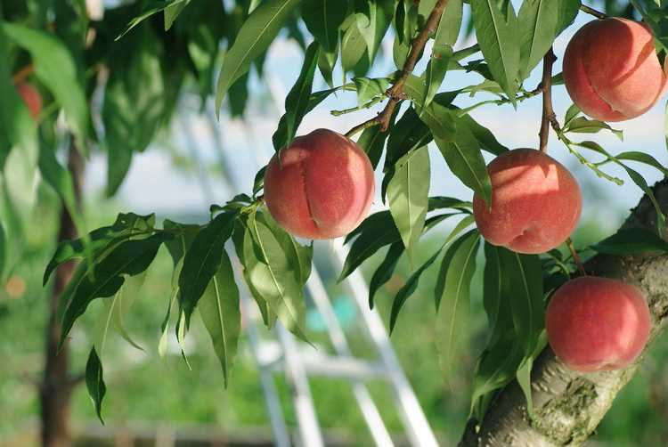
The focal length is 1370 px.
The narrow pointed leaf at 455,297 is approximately 2.6 centimetres in width.
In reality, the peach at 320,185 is 7.1 centimetres wide.
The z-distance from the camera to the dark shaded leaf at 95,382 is 93.5 centimetres.
